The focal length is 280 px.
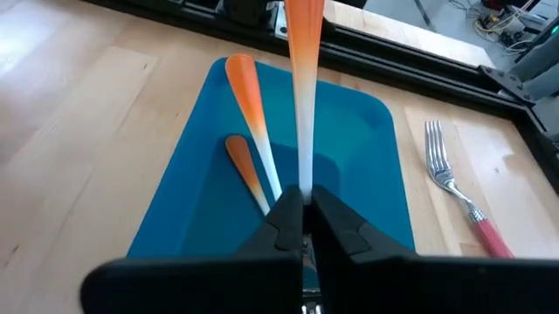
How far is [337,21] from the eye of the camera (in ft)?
1.335

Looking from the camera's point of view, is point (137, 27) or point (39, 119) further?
point (137, 27)

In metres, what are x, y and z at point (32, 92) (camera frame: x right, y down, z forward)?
(-0.189, -0.051, 0.217)

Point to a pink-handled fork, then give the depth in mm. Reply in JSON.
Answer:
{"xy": [458, 196], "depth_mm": 258}

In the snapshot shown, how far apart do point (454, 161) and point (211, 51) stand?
278mm

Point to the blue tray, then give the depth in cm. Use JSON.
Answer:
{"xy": [367, 140], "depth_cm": 21.3}

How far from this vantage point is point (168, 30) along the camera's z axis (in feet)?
1.004

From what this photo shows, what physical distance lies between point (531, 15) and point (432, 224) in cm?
410.4

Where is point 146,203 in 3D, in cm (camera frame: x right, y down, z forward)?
(-8.6, 3.0, 18.7)

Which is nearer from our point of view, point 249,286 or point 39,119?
point 249,286

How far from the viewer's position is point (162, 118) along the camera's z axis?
0.763ft

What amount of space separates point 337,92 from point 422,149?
5.57 inches

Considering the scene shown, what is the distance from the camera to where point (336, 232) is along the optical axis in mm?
71

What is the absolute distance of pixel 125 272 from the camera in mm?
34

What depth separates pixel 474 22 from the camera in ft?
10.287

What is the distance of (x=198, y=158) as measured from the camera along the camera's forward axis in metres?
0.204

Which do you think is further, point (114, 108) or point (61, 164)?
point (114, 108)

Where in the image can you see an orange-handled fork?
[303, 79]

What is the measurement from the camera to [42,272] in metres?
0.151

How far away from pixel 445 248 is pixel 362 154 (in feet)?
0.331
